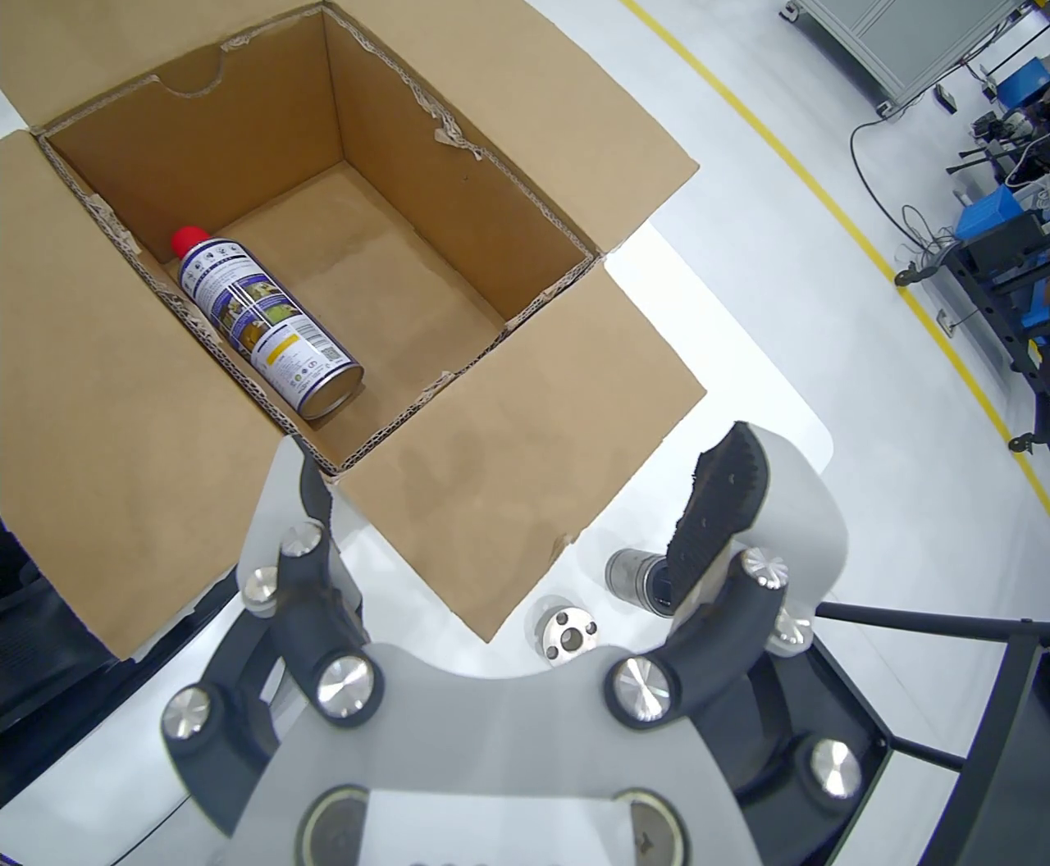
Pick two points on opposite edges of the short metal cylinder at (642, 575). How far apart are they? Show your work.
Real span ≈ 4.8 cm
Edge pixels: (636, 605), (648, 552)
Span in pixels = √((648 − 636)² + (605 − 552)²) = 54 px
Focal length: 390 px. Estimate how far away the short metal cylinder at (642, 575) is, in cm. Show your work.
Depth = focal length × real span ÷ span in pixels = 390 × 4.8 ÷ 54 = 34.7 cm
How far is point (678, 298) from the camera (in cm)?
49.1
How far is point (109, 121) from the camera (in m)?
0.235
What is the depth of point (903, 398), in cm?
150.0
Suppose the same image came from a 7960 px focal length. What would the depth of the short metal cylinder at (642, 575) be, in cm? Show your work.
Depth = focal length × real span ÷ span in pixels = 7960 × 4.8 ÷ 54 = 707.6 cm
